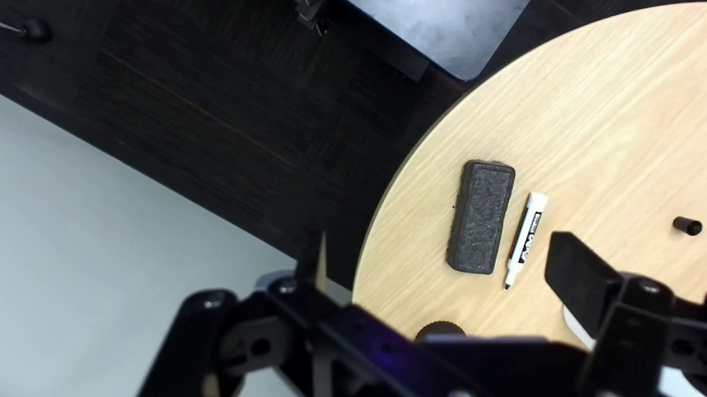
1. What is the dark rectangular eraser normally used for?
It is normally used to wipe marker ink off a whiteboard.
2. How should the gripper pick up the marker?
Grip it gently across its barrel, avoiding the exposed tip.
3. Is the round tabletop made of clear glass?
No, the round tabletop has a light wood-grain surface.
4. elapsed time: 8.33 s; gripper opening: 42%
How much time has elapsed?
The elapsed time is 8.33 s.
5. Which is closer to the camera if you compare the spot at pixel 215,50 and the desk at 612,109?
desk at 612,109
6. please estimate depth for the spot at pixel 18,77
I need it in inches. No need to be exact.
45
